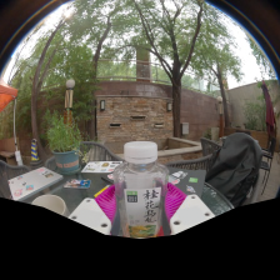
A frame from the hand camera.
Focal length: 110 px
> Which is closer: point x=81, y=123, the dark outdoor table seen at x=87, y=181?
The dark outdoor table seen at x=87, y=181
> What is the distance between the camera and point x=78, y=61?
Around 2.09 metres
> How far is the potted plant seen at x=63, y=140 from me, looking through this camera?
Around 0.44 metres
